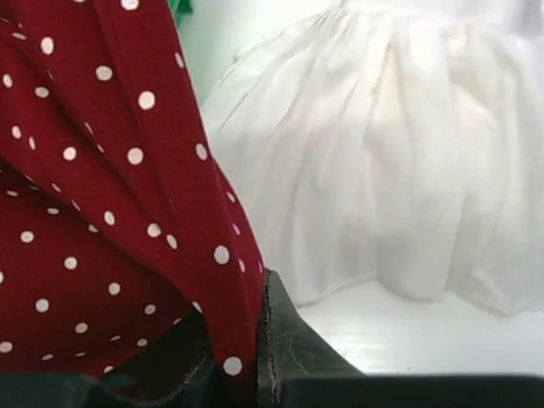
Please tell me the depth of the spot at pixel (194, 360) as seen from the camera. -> About 8.3 centimeters.
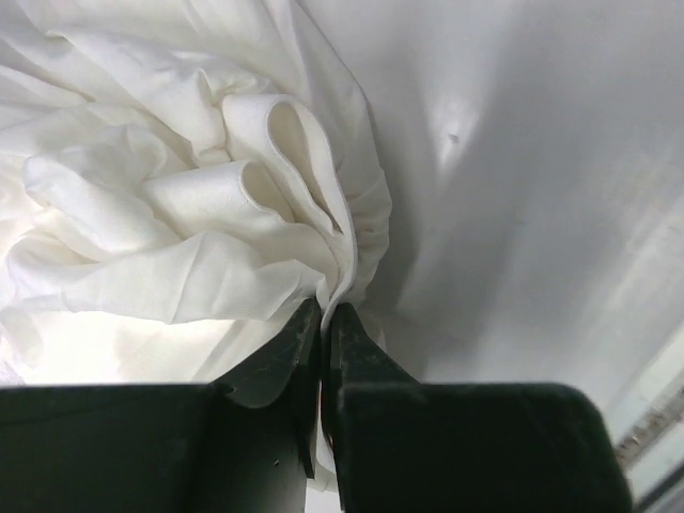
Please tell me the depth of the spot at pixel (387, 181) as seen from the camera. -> About 13.6 centimeters.
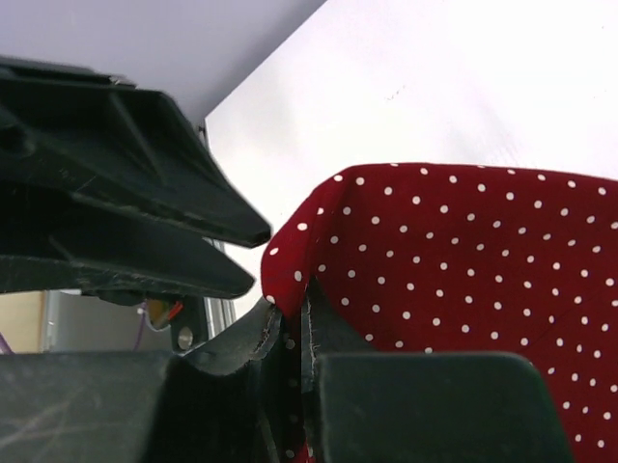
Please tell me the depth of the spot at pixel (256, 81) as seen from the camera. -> About 56.3 centimeters.
